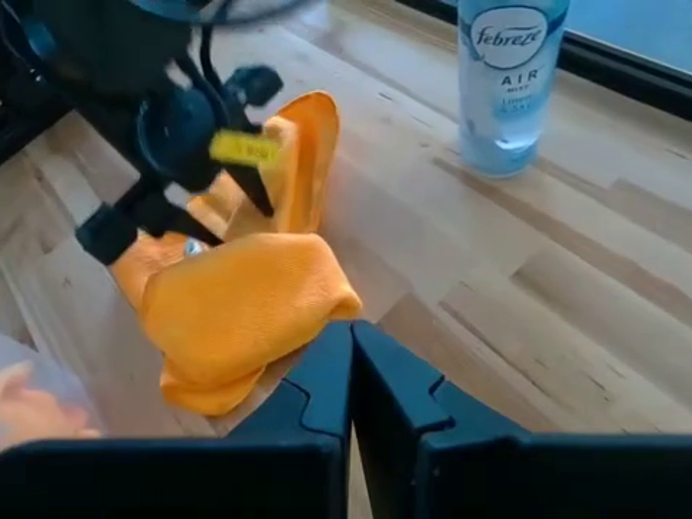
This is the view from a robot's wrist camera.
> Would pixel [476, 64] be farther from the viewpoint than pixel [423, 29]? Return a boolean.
false
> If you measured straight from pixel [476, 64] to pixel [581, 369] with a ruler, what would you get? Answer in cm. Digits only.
19.8
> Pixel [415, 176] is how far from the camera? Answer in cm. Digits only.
39.4
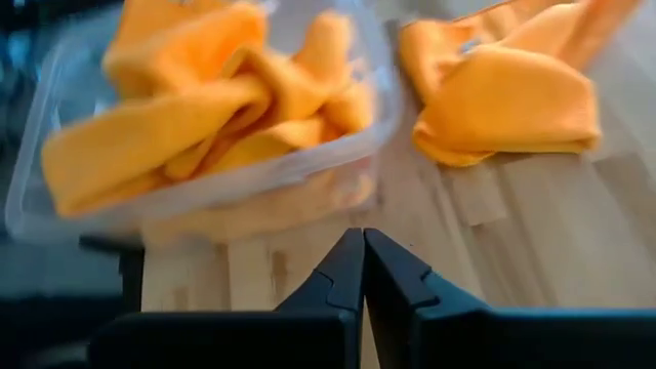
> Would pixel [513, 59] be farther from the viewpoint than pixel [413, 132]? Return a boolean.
false
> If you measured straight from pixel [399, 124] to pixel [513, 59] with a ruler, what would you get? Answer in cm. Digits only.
11.9
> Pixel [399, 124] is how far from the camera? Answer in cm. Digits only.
35.5
